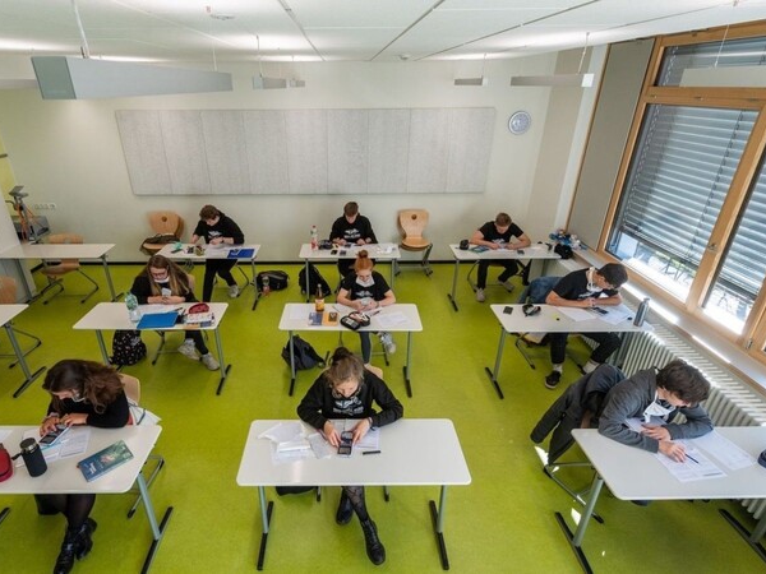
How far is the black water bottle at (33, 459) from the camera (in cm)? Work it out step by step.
Edge pixels: (24, 439), (41, 475)
True size ≈ 23.7 cm
Size in the image = √((41 - 24)² + (475 - 439)²) = 40 px
Focal length ≈ 430 px
Distance from the camera = focal length · true size / size in the image = 430 · 23.7 / 40 = 254.8 cm
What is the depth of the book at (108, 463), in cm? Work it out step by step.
Edge pixels: (81, 473), (129, 448)
True size ≈ 33.7 cm
Size in the image = √((129 - 81)² + (473 - 448)²) = 54 px
Distance from the camera = focal length · true size / size in the image = 430 · 33.7 / 54 = 268.4 cm
